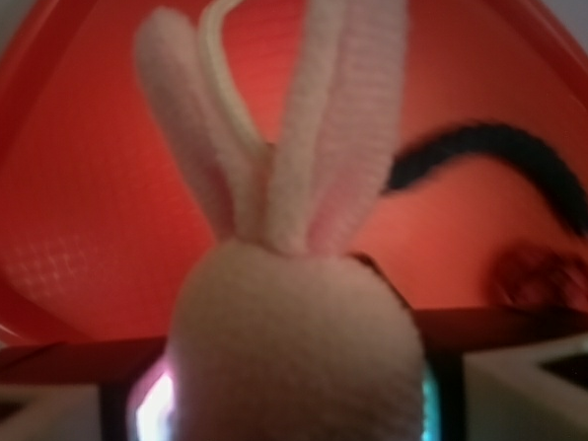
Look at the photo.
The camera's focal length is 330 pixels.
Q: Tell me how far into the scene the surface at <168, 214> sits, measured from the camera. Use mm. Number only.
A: 159
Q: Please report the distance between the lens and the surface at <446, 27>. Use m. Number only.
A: 0.168
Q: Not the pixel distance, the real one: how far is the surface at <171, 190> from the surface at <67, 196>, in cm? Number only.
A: 5.1
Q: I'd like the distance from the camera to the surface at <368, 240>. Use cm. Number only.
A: 17.5
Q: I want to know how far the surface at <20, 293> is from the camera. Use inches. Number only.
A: 5.9
